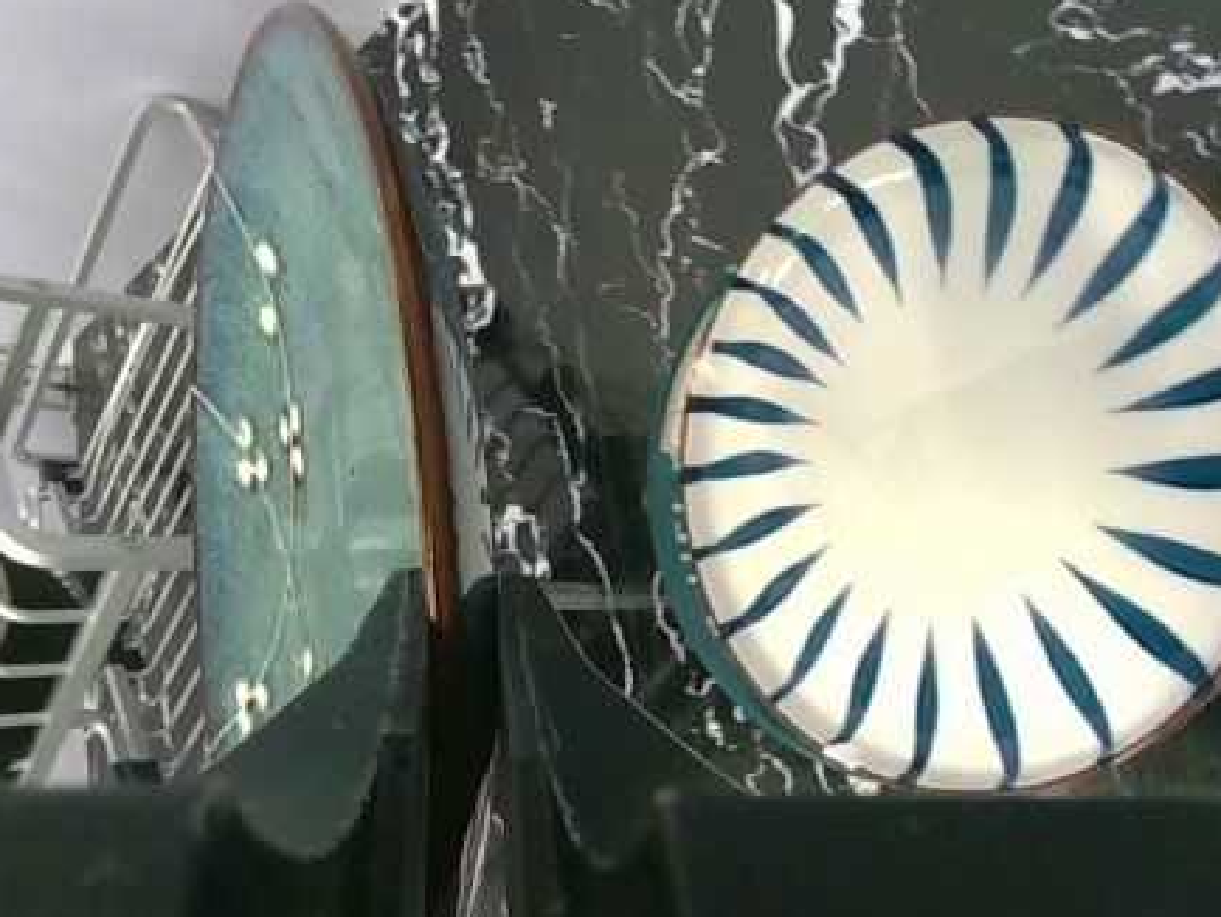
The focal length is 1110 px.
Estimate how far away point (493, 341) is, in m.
0.54
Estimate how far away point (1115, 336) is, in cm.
29.3
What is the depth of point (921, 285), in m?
0.34
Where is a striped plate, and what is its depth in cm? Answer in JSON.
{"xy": [983, 448], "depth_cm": 32.5}
